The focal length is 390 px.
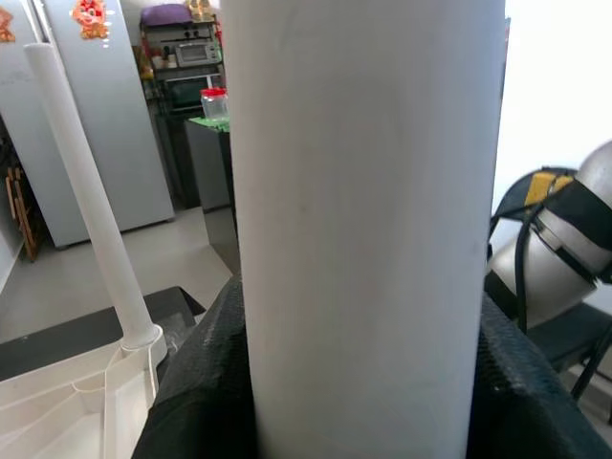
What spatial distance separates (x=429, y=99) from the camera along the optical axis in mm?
54

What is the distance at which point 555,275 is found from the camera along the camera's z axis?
10.58 inches

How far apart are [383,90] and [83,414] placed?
549 mm

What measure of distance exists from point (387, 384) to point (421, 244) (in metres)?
0.021

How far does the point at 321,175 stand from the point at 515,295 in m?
0.277

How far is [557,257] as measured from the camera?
26.6 centimetres

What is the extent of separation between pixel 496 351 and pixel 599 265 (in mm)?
251

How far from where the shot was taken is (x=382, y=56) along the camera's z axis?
0.052 metres

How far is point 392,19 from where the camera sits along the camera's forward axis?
51mm

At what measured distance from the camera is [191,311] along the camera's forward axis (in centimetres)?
68.6

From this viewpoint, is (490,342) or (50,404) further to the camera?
(50,404)

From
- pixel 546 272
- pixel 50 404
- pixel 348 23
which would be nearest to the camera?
pixel 348 23

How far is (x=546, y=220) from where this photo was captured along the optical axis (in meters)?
0.272

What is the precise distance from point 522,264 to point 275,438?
26.9 centimetres

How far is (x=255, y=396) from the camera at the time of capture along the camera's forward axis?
6.1 cm

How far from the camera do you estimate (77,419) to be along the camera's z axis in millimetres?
453

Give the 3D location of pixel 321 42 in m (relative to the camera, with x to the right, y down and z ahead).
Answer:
(0.002, -0.025, 0.053)

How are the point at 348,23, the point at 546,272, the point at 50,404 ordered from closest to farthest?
the point at 348,23 → the point at 546,272 → the point at 50,404

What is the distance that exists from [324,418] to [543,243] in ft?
0.885

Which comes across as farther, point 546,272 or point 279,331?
point 546,272

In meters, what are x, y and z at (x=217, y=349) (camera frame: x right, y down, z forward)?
(-0.015, 0.020, 0.063)

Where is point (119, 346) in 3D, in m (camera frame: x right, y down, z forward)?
(-0.282, 0.179, 0.574)
